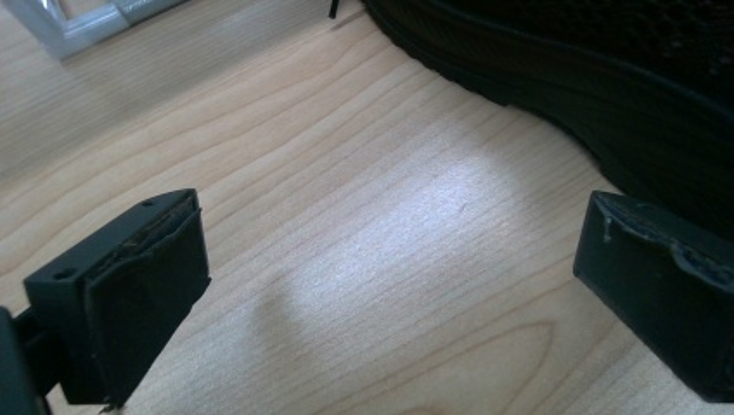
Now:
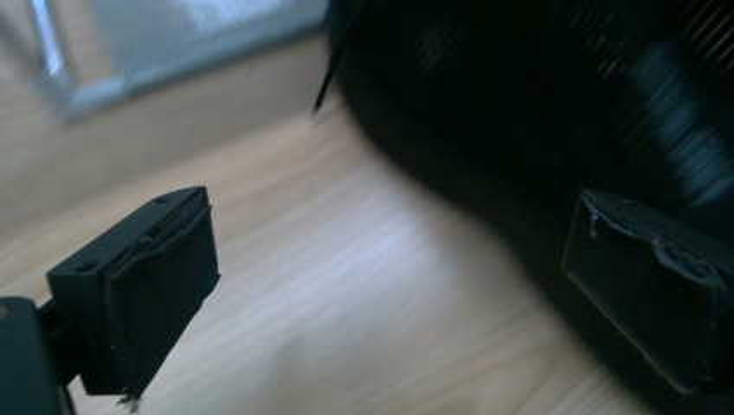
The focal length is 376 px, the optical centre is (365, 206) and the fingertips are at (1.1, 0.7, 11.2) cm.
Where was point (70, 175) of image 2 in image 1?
[72, 111]
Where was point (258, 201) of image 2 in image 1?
[274, 121]
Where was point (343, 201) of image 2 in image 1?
[371, 112]
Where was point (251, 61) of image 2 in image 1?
out of view
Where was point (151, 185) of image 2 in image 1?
[158, 116]
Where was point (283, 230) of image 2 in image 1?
[304, 150]
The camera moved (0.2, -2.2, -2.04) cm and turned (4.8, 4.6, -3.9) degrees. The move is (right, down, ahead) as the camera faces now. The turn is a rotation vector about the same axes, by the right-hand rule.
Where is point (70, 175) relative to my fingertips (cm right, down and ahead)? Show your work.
In image 1: (72, 111)
Lens distortion: small
Corrected for the turn = (72, 111) rotated by (-4.8, -4.6, 3.9) degrees = (34, 117)
Shift in y = 117 - 175 = -58 px
Pixels from centre = 117 - 206 = -89 px
Depth = (focal length * move down - pixels from centre * move ahead) / shift = (376 * (-2.2) - (-89) * (-2.04)) / (-58) = (-827.2 - 181.56) / (-58) = -1008.76 / (-58) = 17.4 cm
Right of the camera: about -13.8 cm
Down from the camera: about -1.5 cm
Offset = (right, down, depth) - fingertips = (-13.8, -1.5, 17.4) - (1.1, 0.7, 11.2) = (-14.9, -2.2, 6.2) cm
If I closed now, would that point be between the fingertips? no
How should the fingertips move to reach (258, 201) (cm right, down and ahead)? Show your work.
In image 1: (274, 121)
Lens distortion: small
Corrected for the turn = (274, 121) rotated by (-4.8, -4.6, 3.9) degrees = (248, 145)
Shift in y = 145 - 201 = -56 px
Pixels from centre = 145 - 206 = -61 px
Depth = (focal length * move down - pixels from centre * move ahead) / shift = (376 * (-2.2) - (-61) * (-2.04)) / (-56) = (-827.2 - 124.44) / (-56) = -951.64 / (-56) = 17.0 cm
Right of the camera = (x - centre x) * depth / focal length = (258 - 365) * 17.0 / 376 = -4.8 cm
Down from the camera = (y - centre y) * depth / focal length = (201 - 206) * 17.0 / 376 = -0.2 cm
Offset = (right, down, depth) - fingertips = (-4.8, -0.2, 17.0) - (1.1, 0.7, 11.2) = (-5.9, -0.9, 5.8) cm
If I closed now, would that point be between the fingertips? no
